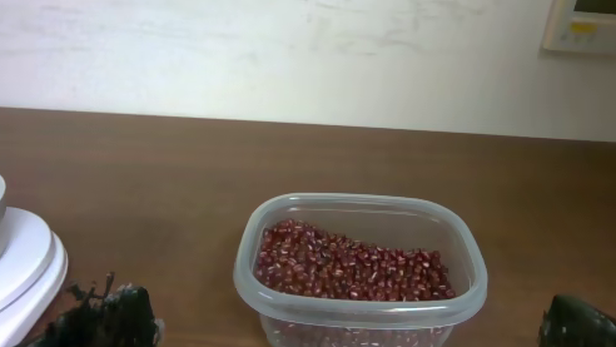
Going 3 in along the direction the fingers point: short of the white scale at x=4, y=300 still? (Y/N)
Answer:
Y
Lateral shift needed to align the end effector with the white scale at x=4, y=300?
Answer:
To be in line with the white scale at x=4, y=300, the fingertips should slide 22.8 cm to the left.
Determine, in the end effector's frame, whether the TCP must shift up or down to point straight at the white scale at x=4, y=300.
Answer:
In gripper coordinates, the vertical direction toward the white scale at x=4, y=300 is down.
